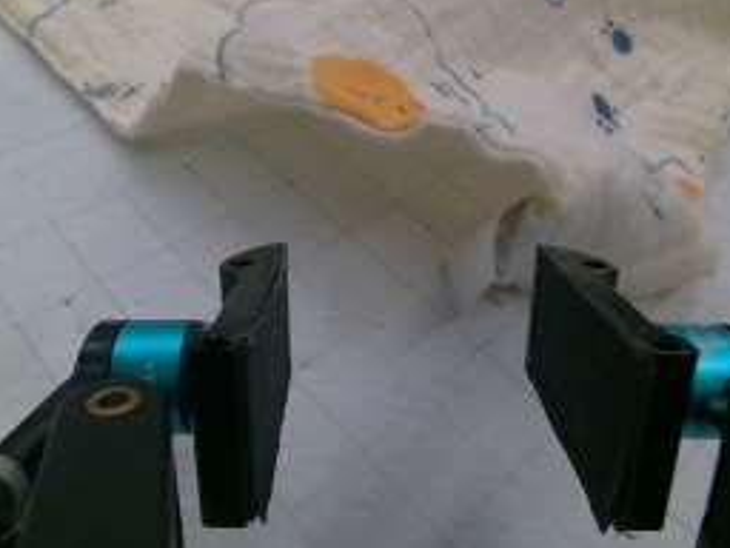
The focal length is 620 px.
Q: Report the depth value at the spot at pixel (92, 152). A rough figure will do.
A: 18 cm.
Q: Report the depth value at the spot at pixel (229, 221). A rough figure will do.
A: 17 cm.
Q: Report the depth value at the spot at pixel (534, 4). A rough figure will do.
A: 20 cm.
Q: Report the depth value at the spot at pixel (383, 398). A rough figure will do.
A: 14 cm.
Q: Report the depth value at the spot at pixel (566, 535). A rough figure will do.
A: 12 cm.
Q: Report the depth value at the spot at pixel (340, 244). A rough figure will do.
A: 17 cm.
